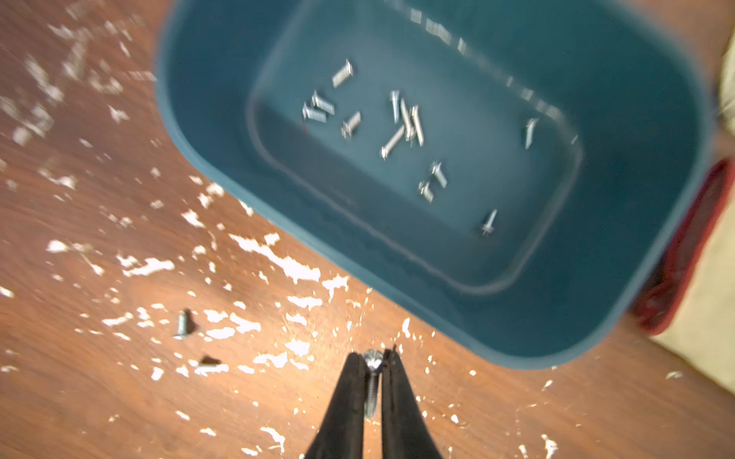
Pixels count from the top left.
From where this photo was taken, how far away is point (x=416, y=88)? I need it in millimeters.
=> 180
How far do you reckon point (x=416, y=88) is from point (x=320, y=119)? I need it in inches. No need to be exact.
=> 3
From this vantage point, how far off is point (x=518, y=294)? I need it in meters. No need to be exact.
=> 0.17
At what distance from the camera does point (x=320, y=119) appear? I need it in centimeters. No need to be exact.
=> 18
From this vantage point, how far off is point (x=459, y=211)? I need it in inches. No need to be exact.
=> 7
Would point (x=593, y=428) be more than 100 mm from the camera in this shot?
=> yes
